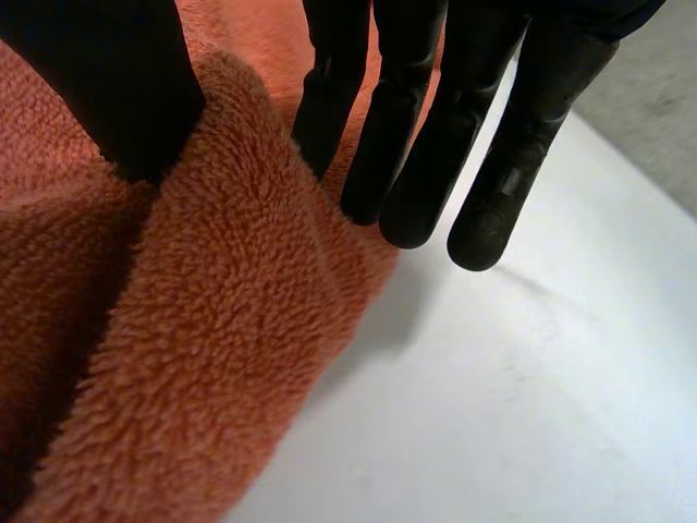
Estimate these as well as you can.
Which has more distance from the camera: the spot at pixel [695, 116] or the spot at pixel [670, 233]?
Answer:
spot at pixel [695, 116]
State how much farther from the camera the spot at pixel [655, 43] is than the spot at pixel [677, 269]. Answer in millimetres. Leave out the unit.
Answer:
188
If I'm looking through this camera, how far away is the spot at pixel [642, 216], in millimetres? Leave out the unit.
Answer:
404
